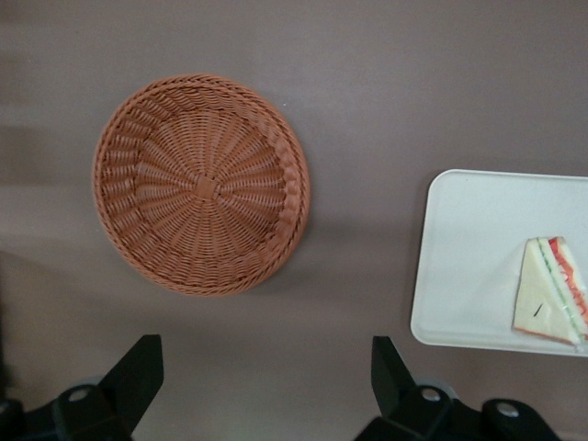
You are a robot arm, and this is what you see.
In this picture, the tray @ <482, 216> is left of the gripper or right? Format: JSON -> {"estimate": "right"}
In this picture, the basket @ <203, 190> is left of the gripper or right? Format: JSON -> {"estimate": "left"}
What forward advance puts the fingertips level with the tray @ <482, 216> (inches)? Format: JSON -> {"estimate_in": 13.6}
Vertically, in the tool's frame, how far is it from the tool tip's line to the basket (inches)? Format: JSON Positive means down. -> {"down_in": -1.7}
By how much should the gripper move forward to bring its tips level with the basket (inches)? Format: JSON -> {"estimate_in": 14.1}
how far is the tray @ <482, 216> off the gripper line vertically in the hand cam
Measure in inches. Format: JSON Positive means down. -> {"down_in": -0.3}
